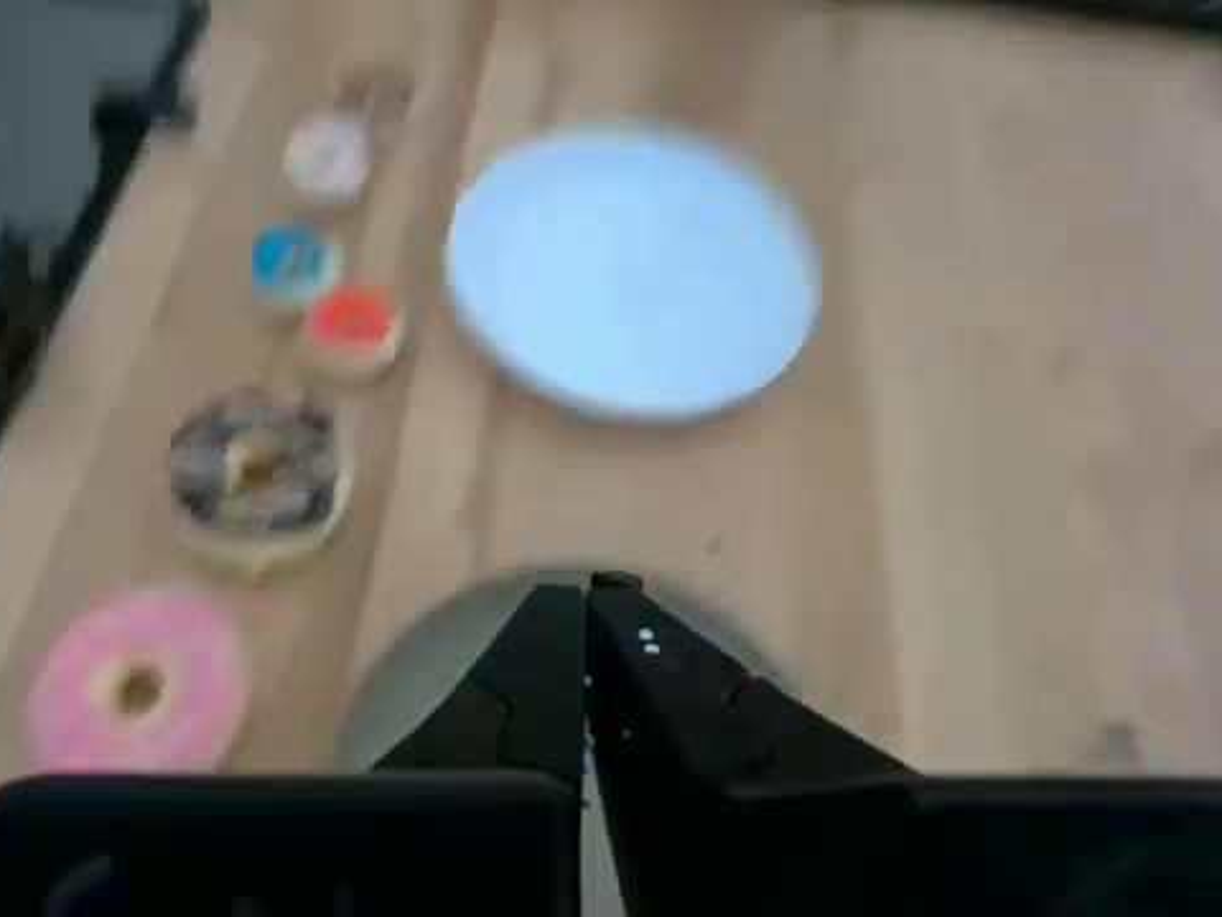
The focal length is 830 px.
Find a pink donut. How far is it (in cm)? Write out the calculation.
Pixel: (136, 701)
Edge pixels: (36, 680), (245, 680)
Apparent size = 245 - 36 = 209 px
Physical size ≈ 7.7 cm
Depth = focal length × physical size / apparent size = 830 × 7.7 / 209 = 30.6 cm
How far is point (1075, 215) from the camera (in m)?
0.506
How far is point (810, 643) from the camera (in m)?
0.362
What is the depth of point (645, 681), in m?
0.075
